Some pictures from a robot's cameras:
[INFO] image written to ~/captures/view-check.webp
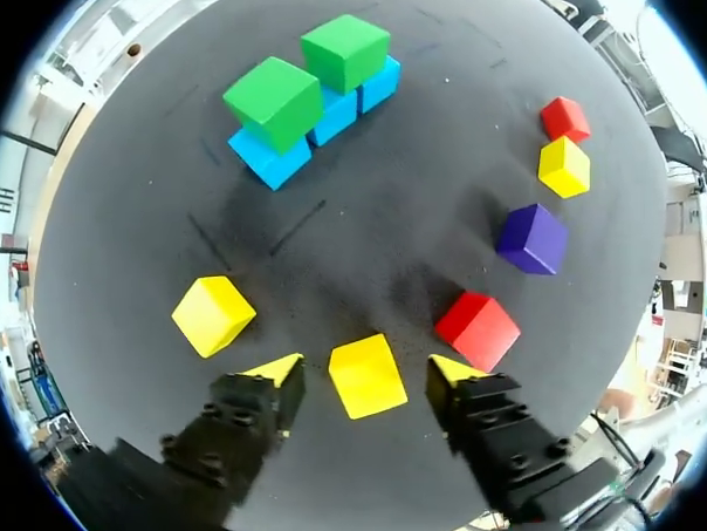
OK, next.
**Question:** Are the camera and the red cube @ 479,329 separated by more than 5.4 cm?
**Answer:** Yes.

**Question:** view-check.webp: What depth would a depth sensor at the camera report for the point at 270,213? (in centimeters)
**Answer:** 13.4

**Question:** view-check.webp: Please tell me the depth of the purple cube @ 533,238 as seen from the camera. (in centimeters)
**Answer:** 10.3

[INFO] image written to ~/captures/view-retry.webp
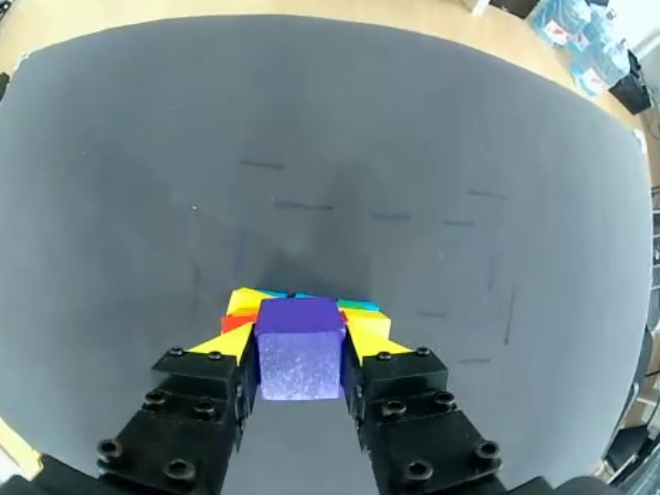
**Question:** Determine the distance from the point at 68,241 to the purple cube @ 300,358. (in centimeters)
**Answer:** 30.7

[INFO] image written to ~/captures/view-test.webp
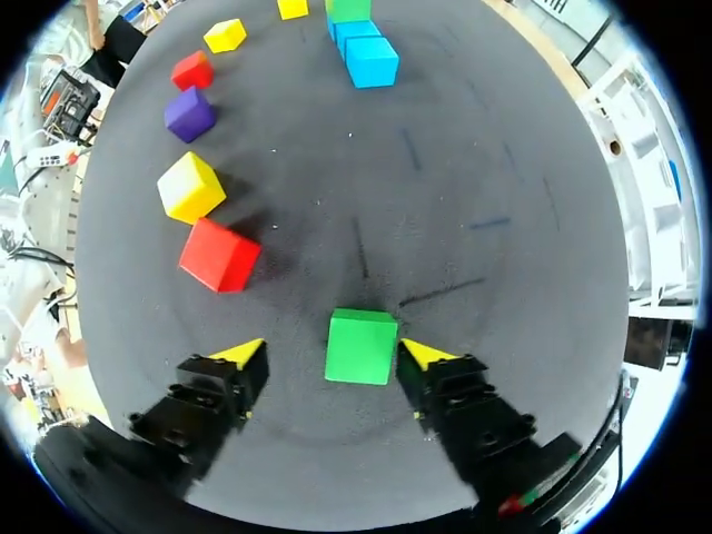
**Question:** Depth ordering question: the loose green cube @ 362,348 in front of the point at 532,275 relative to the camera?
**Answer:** Yes.

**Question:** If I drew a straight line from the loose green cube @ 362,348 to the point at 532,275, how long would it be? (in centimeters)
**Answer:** 13.1

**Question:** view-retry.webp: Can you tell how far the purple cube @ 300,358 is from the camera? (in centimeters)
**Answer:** 10.0

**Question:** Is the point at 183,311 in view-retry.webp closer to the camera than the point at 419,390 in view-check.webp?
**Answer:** No.

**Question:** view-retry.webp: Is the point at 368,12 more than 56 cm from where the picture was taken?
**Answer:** Yes.

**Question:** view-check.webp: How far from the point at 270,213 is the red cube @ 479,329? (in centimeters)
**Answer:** 12.6

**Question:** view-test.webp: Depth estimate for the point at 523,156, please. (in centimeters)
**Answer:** 13.0

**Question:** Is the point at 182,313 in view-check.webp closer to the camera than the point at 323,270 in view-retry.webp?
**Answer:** Yes.

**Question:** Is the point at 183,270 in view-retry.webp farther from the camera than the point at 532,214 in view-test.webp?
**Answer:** Yes.

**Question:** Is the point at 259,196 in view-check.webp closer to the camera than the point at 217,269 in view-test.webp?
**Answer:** No.

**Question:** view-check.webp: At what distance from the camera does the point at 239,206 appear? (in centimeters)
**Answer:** 13.4

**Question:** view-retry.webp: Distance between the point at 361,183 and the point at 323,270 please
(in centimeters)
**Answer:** 8.0

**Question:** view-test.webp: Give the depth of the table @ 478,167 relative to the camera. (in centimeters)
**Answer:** 13.1

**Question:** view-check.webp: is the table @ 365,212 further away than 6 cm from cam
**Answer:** Yes.

